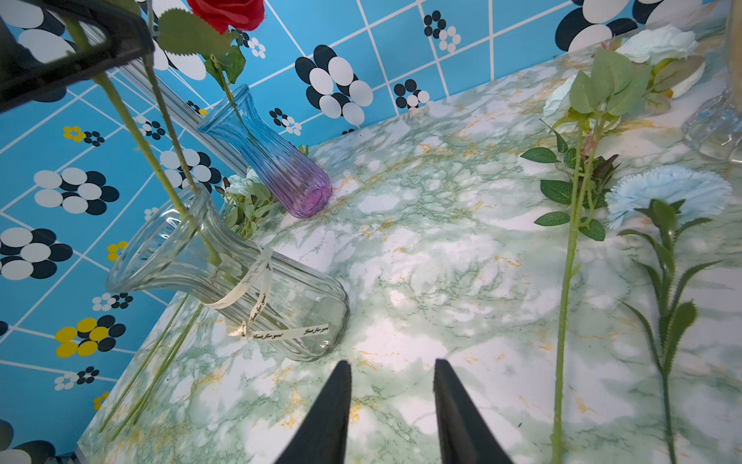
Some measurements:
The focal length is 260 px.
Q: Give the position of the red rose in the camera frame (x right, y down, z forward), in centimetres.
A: -14.1, -18.1, 23.9
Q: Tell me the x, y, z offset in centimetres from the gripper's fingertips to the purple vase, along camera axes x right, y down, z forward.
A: -15.9, -12.6, 37.3
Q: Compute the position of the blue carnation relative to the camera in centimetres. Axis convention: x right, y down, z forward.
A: 21.9, -3.0, 19.8
